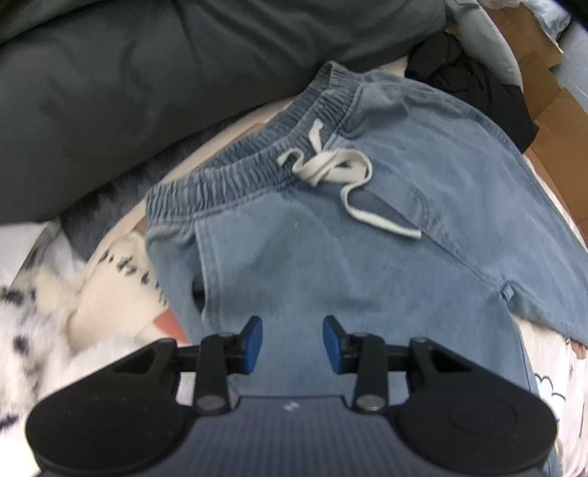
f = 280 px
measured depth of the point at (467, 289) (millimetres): 247
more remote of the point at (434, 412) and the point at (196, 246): point at (196, 246)
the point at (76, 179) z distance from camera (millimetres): 203
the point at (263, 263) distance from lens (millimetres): 213
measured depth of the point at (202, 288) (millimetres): 207
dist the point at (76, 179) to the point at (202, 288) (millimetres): 181
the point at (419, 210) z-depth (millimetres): 254
